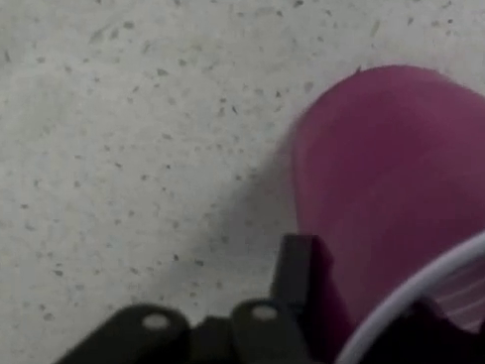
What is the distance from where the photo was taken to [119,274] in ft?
0.803

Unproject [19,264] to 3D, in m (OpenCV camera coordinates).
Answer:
(-0.076, 0.028, 0.241)

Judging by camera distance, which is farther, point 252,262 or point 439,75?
point 439,75

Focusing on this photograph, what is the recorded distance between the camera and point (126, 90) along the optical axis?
0.712 ft

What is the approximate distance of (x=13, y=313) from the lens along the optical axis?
0.249 m

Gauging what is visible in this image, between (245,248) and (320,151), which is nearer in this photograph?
(320,151)

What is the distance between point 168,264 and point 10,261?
0.177 ft

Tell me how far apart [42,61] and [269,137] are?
7.2cm

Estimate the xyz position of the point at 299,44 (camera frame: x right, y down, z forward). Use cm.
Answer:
(1.6, -4.0, 21.5)

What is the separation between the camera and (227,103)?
221mm

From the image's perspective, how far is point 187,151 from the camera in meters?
0.227

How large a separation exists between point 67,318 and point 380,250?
153 millimetres

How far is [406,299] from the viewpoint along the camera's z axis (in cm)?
11.7

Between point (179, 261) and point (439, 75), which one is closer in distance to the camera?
point (439, 75)

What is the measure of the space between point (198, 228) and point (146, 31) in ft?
0.220

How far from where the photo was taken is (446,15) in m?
0.215

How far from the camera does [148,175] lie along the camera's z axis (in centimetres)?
22.9
